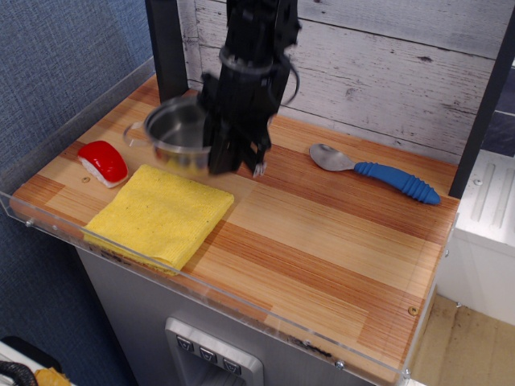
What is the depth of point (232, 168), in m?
0.430
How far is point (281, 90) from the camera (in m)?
0.386
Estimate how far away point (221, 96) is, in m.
0.383
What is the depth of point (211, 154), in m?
0.427
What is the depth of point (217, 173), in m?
0.417
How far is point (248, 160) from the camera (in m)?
0.383
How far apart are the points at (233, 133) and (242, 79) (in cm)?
4.9
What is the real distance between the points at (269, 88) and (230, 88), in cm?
3.1
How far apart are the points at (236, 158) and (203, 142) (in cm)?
3.2
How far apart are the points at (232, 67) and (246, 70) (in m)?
0.011
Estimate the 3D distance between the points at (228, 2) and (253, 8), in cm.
1.7
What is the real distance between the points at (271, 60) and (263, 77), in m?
0.014
